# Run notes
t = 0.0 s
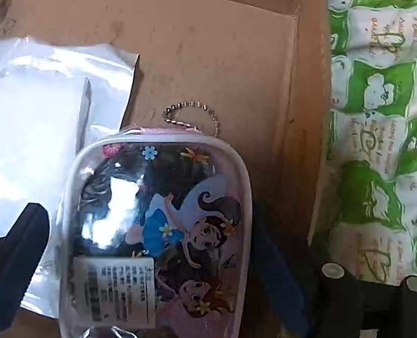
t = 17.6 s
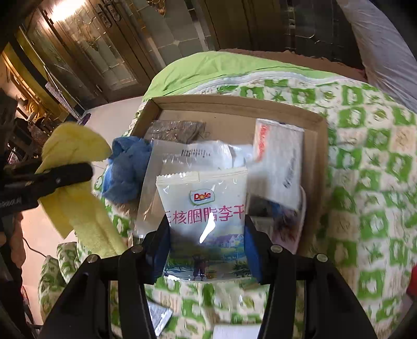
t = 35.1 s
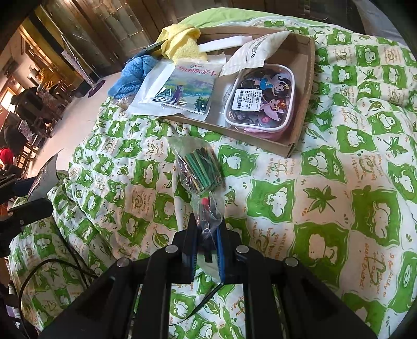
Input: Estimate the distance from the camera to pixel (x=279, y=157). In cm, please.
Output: The depth at pixel (x=279, y=157) is 15.0 cm.
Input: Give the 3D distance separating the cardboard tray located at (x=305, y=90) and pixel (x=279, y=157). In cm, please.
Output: Measured point to point, the cardboard tray located at (x=305, y=90) and pixel (x=279, y=157) are 9.2 cm apart.
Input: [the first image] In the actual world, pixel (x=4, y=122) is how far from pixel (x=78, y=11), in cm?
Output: distance from pixel (x=4, y=122) to pixel (x=78, y=11) is roughly 7.6 cm
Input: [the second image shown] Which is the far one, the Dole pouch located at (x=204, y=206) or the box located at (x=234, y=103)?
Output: In terms of distance to the camera, between the Dole pouch located at (x=204, y=206) and the box located at (x=234, y=103) the larger belongs to the box.
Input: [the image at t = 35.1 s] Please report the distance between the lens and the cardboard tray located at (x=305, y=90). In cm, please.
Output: Seen from the camera, the cardboard tray located at (x=305, y=90) lies at a depth of 14.5 cm.
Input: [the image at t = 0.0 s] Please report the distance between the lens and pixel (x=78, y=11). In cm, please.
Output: Seen from the camera, pixel (x=78, y=11) lies at a depth of 15.2 cm.
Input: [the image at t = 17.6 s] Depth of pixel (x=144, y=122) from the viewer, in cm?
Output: Relative to the camera, pixel (x=144, y=122) sits at a depth of 26.0 cm.
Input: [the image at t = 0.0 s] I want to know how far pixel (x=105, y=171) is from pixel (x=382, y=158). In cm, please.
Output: Between pixel (x=105, y=171) and pixel (x=382, y=158), the distance is 15.1 cm.
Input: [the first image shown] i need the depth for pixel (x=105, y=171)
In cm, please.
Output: Pixel (x=105, y=171) appears at a camera distance of 11.1 cm.
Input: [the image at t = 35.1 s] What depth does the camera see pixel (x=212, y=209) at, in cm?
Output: From the lens, pixel (x=212, y=209) is about 11.2 cm away.
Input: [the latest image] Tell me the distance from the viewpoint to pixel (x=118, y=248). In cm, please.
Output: The estimated depth of pixel (x=118, y=248) from the camera is 16.7 cm.
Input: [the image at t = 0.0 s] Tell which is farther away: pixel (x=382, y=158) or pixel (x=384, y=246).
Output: Of pixel (x=382, y=158) and pixel (x=384, y=246), the one sitting further away is pixel (x=382, y=158).
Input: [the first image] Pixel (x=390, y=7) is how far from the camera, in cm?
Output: The depth of pixel (x=390, y=7) is 13.0 cm.
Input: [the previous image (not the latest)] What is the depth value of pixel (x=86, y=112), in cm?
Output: The range from the camera to pixel (x=86, y=112) is 144.7 cm.
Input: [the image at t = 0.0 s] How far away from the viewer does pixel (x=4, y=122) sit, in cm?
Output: Pixel (x=4, y=122) sits 13.0 cm from the camera.
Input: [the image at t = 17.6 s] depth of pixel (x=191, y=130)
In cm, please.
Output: The range from the camera to pixel (x=191, y=130) is 23.3 cm.
